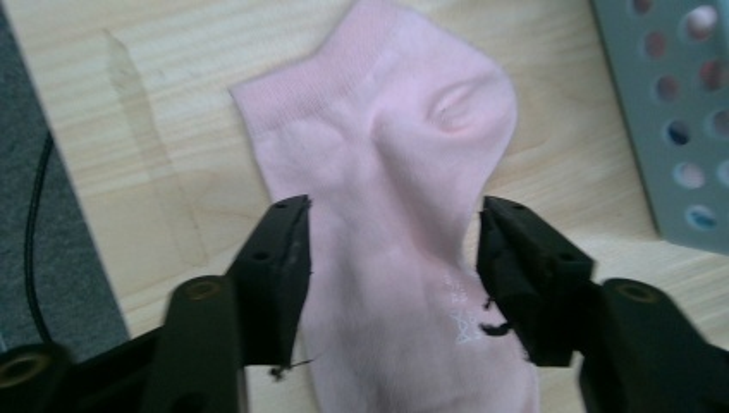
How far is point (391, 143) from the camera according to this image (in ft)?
0.458

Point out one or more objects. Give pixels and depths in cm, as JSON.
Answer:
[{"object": "pink sock", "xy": [387, 215], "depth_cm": 14.2}]

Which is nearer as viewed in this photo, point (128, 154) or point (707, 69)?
point (707, 69)

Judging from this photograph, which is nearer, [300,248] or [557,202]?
[300,248]

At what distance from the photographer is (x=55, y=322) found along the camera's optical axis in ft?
2.478

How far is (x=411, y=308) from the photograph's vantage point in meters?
0.144

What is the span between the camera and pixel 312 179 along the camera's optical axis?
0.139m

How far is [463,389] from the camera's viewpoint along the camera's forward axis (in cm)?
13.5

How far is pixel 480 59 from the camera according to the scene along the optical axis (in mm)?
139

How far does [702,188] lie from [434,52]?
0.101 meters

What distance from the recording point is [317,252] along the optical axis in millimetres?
141

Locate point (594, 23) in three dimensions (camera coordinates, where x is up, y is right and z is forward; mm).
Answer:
(71, 90, 143)

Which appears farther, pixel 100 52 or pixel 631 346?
pixel 100 52

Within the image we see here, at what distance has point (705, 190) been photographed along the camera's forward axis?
0.394ft

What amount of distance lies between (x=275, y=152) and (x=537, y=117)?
101 millimetres

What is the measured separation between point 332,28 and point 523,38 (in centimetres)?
7.3

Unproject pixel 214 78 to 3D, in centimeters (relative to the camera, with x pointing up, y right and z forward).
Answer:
(4.6, -5.4, 13.5)

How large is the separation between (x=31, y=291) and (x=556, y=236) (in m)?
0.987
